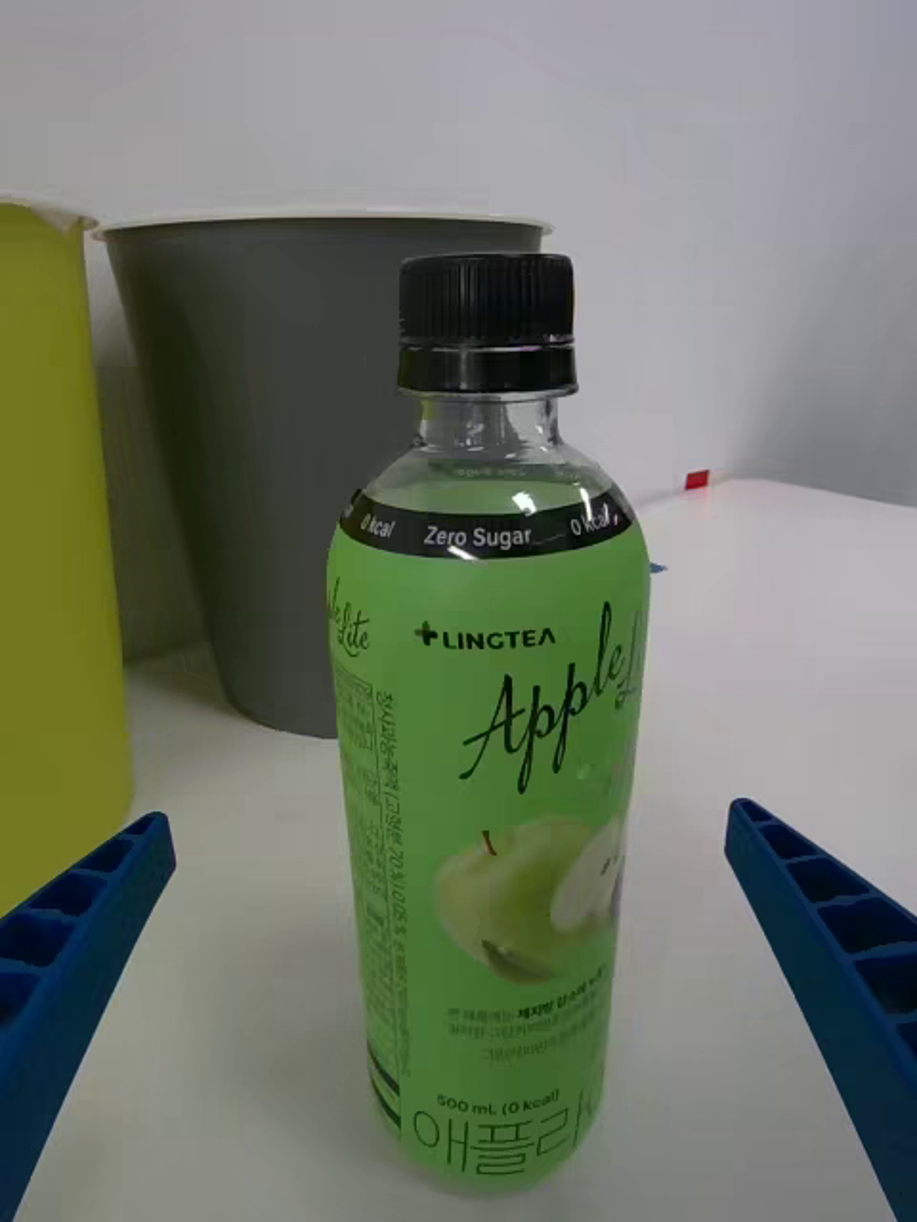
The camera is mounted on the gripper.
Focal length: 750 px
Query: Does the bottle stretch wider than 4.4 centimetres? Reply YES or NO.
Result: YES.
